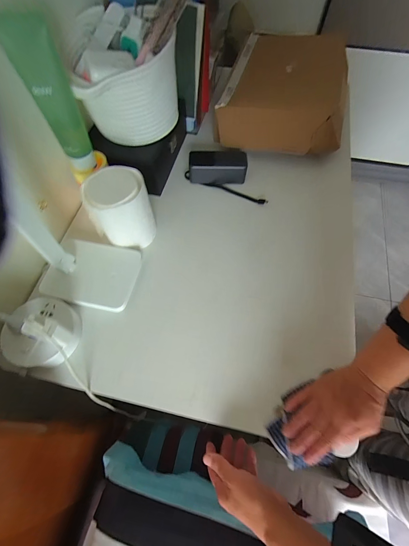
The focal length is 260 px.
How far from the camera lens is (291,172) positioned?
0.63 m

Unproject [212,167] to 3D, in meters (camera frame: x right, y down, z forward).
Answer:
(0.017, -0.230, 0.581)

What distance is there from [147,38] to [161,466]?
2.796 feet

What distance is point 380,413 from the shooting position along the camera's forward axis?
1.109 ft

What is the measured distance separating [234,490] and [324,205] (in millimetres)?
648

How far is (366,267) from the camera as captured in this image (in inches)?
58.45

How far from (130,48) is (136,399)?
24.42 inches

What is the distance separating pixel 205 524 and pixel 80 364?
0.985ft

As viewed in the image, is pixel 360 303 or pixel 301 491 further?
pixel 360 303

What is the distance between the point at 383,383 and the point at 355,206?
155.6cm

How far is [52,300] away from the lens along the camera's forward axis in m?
0.45

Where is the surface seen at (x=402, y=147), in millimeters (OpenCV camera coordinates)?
(1139, -718, 1538)

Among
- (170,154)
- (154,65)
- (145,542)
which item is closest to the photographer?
(145,542)

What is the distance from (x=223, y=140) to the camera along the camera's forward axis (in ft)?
2.33

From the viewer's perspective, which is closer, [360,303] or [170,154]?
[170,154]

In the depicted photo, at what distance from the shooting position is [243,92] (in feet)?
1.85

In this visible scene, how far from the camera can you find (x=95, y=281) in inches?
18.36

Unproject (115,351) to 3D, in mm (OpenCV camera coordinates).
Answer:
(-158, 141, 442)

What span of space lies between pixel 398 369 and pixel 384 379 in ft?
0.08

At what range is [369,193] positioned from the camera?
163.7cm

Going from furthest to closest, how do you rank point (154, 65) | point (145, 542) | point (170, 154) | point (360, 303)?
point (360, 303), point (170, 154), point (154, 65), point (145, 542)

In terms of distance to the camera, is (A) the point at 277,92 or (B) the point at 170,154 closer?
(A) the point at 277,92

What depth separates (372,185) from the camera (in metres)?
1.64
